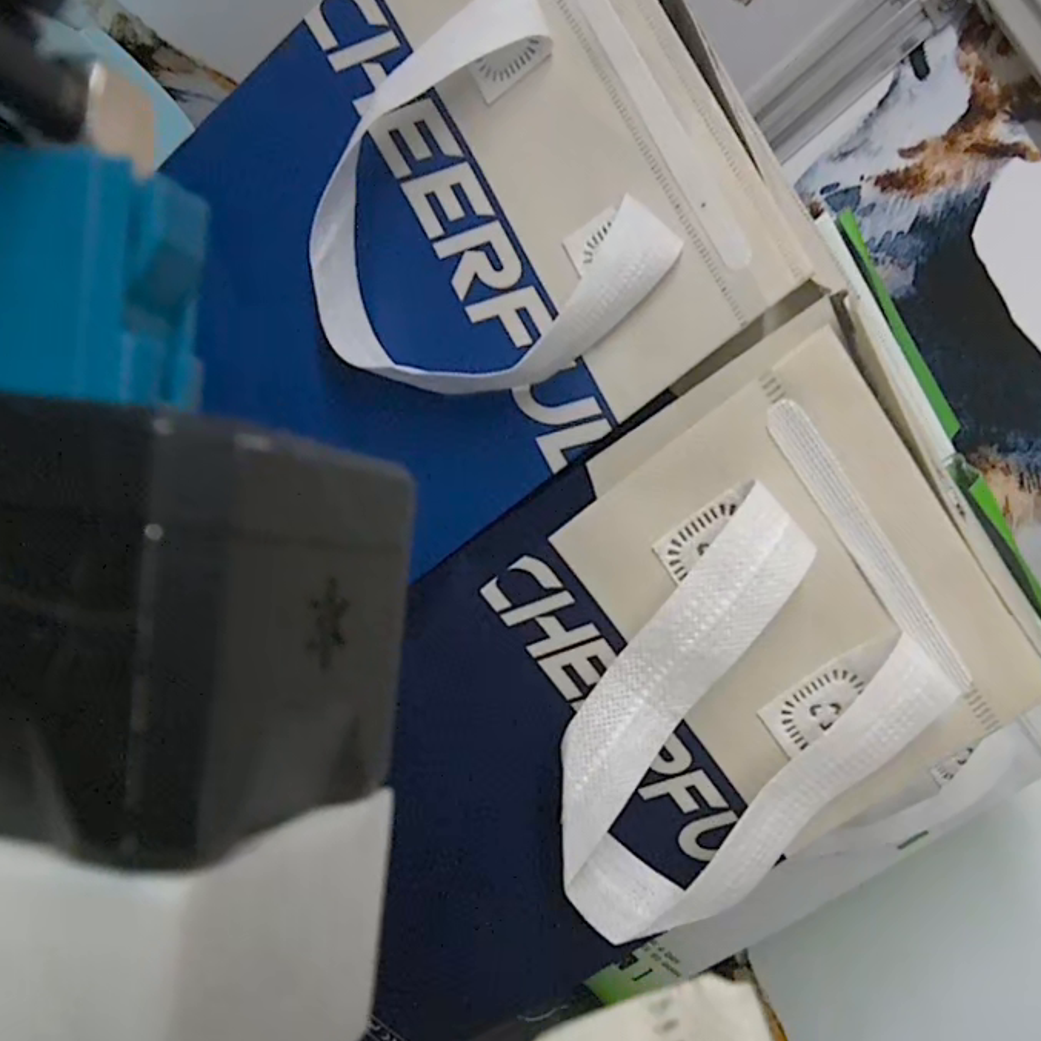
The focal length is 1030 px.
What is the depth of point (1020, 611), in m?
0.323
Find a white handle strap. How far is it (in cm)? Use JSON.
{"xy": [502, 20], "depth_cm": 35.4}
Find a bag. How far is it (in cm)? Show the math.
Pixel: (717, 655)
Edges: (506, 518), (742, 896)
Size in the image = √((742 − 506)² + (896 − 518)²) = 446 px
True size ≈ 11.9 cm
Depth = focal length × true size ÷ size in the image = 1030 × 11.9 ÷ 446 = 27.5 cm
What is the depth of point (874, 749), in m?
0.281
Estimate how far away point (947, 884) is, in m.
0.562
